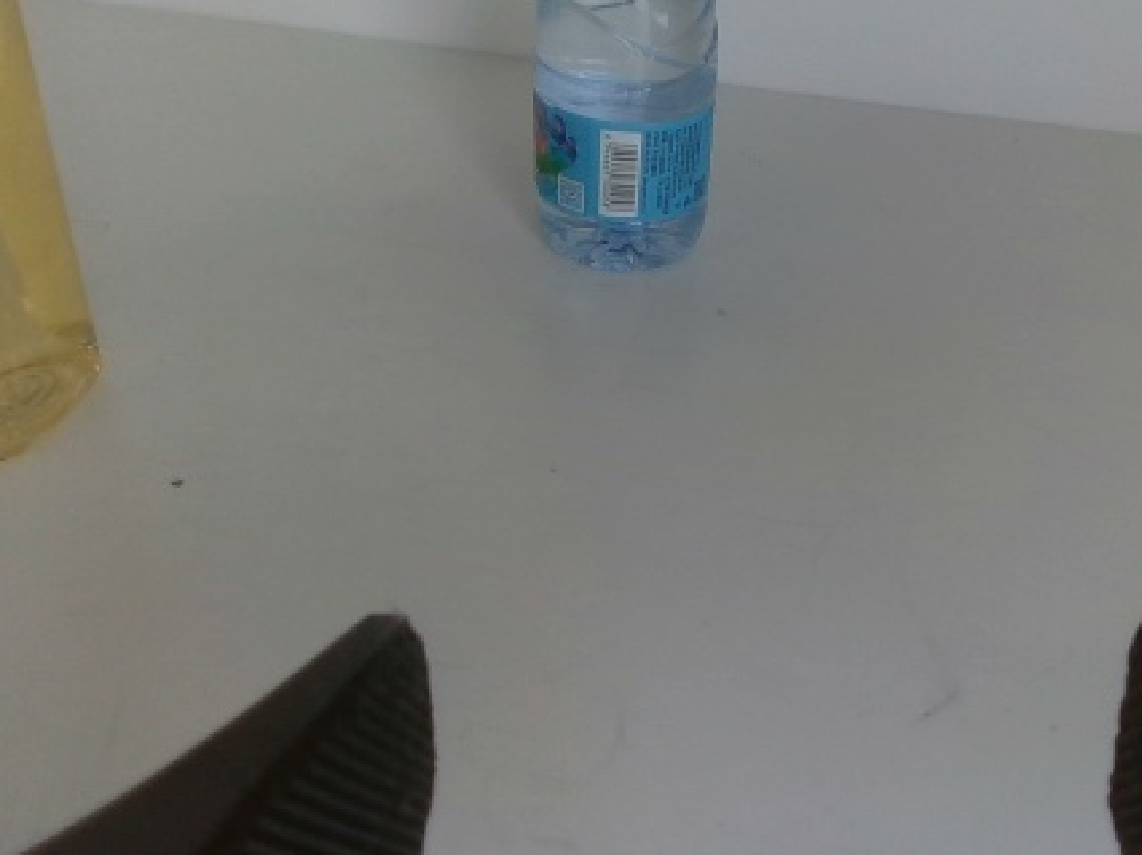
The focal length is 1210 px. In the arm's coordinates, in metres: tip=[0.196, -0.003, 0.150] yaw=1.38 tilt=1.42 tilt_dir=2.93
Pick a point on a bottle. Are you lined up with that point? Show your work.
Bottle: pixel (625, 76)
Where the gripper would land, going straight down: below the picture
Gap right in the picture ≈ -0.033 m
Gap up in the picture ≈ 0.310 m
Picture right, in the arm's axes = (cos(yaw), sin(yaw)) = (cos(1.38), sin(1.38)) = (0.190, 0.982)
Picture up, in the arm's axes = (-sin(yaw), cos(yaw)) = (-0.982, 0.190)
Move = gap right * picture right + gap up * picture up = -0.033 * (0.190, 0.982) + 0.310 * (-0.982, 0.190) = (-0.311, 0.026) m
New position = tip + move = (0.196, -0.003) + (-0.311, 0.026) = (-0.115, 0.023) m
Distance to move = sqrt((-0.311)^2 + 0.026^2) = 0.312 m
Lined up (within 0.02 m)? 0.312 >= 0.02, so no
